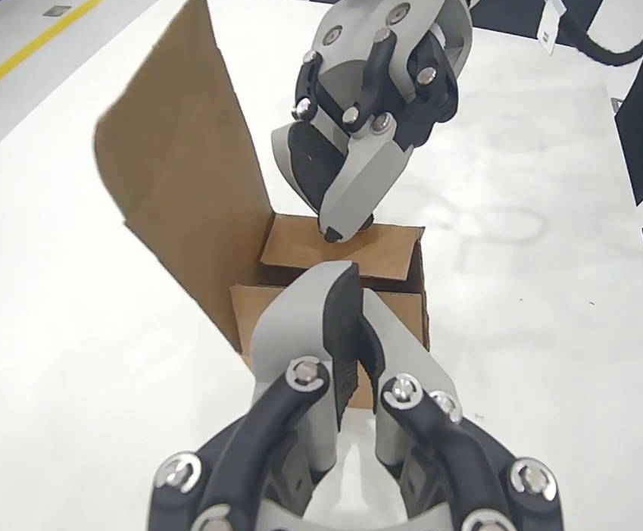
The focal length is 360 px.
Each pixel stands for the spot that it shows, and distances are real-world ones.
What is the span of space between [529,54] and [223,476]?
553mm

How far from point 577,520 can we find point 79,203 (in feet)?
1.38

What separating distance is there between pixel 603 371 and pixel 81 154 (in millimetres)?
464

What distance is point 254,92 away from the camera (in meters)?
0.40

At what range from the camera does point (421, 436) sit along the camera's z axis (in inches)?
2.78

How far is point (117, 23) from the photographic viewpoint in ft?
6.20

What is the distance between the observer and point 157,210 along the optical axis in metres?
0.10

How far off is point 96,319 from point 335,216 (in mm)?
199

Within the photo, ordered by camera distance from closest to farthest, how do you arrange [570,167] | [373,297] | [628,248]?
1. [373,297]
2. [628,248]
3. [570,167]

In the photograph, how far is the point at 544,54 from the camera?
0.44 metres

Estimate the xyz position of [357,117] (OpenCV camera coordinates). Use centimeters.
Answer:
(1.5, -6.2, 15.5)

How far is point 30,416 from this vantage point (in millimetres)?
220

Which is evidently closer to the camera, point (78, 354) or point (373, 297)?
point (373, 297)

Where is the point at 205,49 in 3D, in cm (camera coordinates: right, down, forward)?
(-3.6, -6.7, 11.9)

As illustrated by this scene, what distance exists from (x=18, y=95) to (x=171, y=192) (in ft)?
6.56

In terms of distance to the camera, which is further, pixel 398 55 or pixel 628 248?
pixel 628 248

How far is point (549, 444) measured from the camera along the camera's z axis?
0.632ft

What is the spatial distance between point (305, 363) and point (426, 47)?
0.14 metres

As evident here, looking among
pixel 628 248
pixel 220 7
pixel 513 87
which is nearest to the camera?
pixel 628 248

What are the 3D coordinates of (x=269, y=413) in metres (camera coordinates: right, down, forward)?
(-0.011, 0.031, 0.074)

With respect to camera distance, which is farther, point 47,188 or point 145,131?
point 47,188

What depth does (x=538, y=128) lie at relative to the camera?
358mm

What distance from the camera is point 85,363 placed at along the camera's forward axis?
9.38 inches
